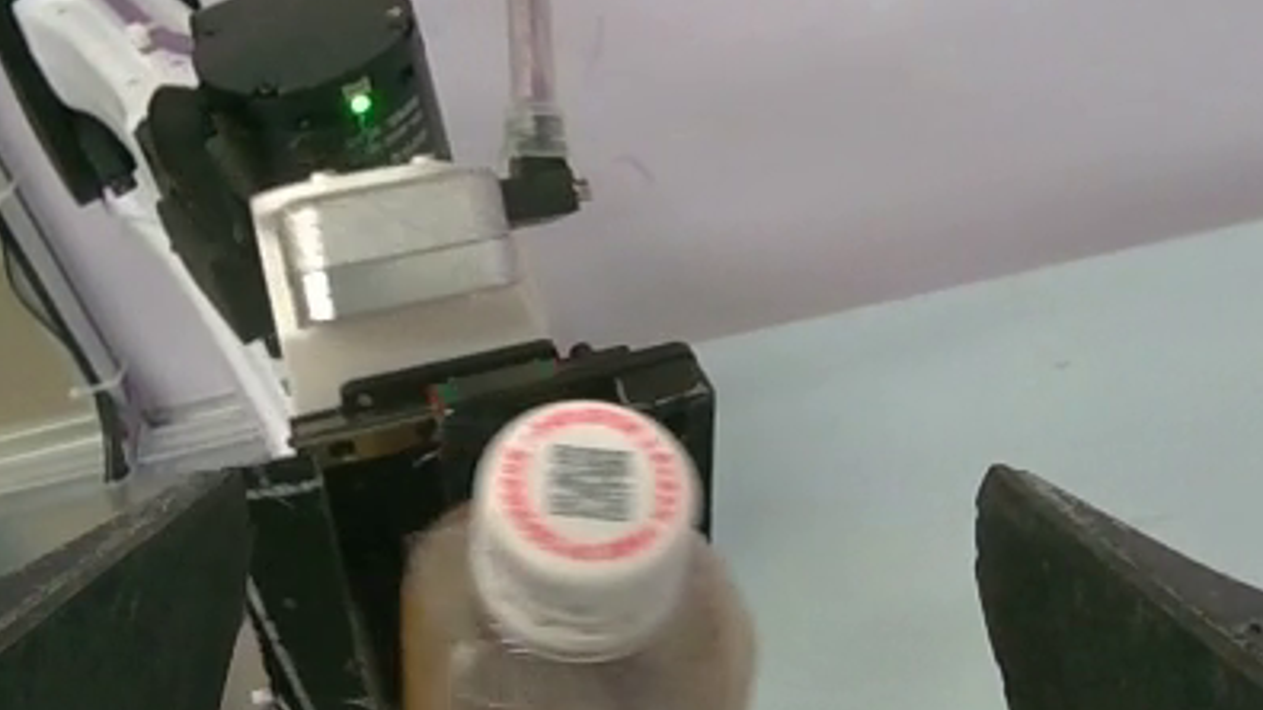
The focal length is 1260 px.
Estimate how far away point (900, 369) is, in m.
0.834
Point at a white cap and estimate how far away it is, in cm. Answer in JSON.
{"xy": [586, 490], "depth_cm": 17.9}
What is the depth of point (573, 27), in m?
0.810
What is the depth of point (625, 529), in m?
0.176
